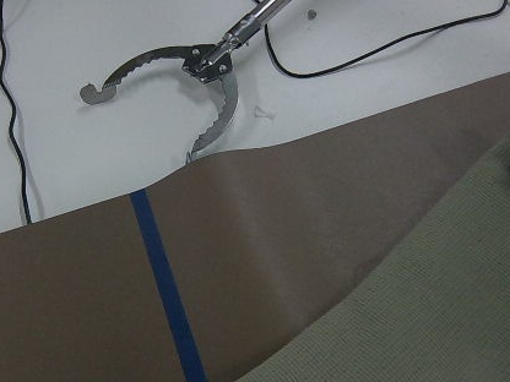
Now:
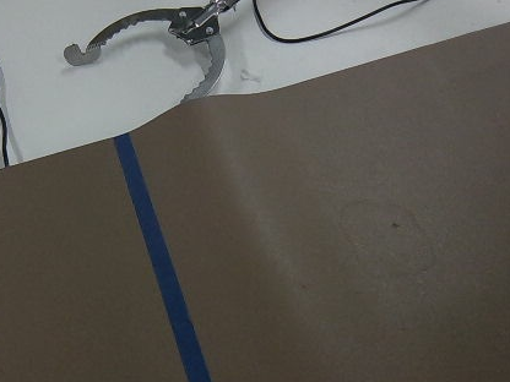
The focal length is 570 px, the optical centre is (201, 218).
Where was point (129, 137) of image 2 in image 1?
[145, 194]
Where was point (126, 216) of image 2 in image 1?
[143, 276]
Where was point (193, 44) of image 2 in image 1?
[206, 82]
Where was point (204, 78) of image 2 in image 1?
[217, 118]
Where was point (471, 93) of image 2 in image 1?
[483, 146]
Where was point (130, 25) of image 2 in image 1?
[144, 63]
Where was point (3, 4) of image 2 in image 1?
[20, 41]
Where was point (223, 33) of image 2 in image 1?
[236, 70]
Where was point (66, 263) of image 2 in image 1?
[86, 326]
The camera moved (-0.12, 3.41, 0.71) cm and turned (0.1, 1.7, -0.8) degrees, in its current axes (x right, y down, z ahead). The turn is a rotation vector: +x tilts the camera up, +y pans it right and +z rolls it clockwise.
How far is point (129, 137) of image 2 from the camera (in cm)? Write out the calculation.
Match in image 1: (145, 194)
Lens distortion: small
With the camera's turn undone = (145, 194) rotated by (-0.1, -1.7, 0.8) degrees = (128, 194)
Shift in y = 194 − 137 = 57 px
Pixels from centre = 194 − 218 = -24 px
Depth = (focal length × move down − pixels from centre × move ahead) / shift = (570 × 3.41 − (-24) × 0.71) / 57 = (1943.7 − (-17.04)) / 57 = 1960.74 / 57 = 34.4 cm
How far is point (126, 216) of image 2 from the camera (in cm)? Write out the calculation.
Match in image 1: (143, 276)
Lens distortion: small
With the camera's turn undone = (143, 276) rotated by (-0.1, -1.7, 0.8) degrees = (125, 276)
Shift in y = 276 − 216 = 60 px
Pixels from centre = 276 − 218 = 58 px
Depth = (focal length × move down − pixels from centre × move ahead) / shift = (570 × 3.41 − 58 × 0.71) / 60 = (1943.7 − 41.18) / 60 = 1902.52 / 60 = 31.7 cm
